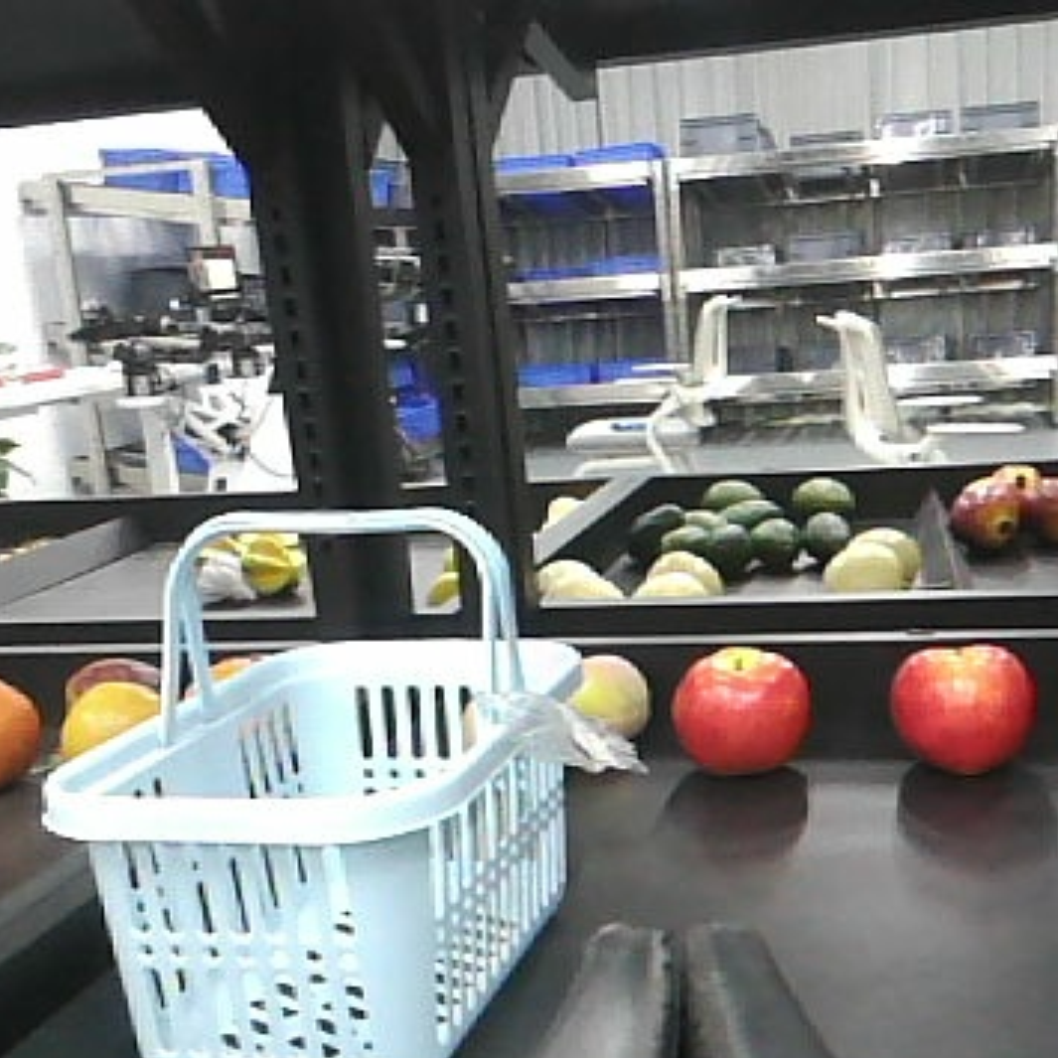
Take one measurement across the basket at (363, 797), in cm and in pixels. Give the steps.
Real span ~ 26.7 cm
Edge pixels: (50, 776), (565, 811)
Span in the image = sqrt((565 - 50)**2 + (811 - 776)**2) = 516 px
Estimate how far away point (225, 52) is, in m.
1.097
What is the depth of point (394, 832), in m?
0.615
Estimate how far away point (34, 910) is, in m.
0.750
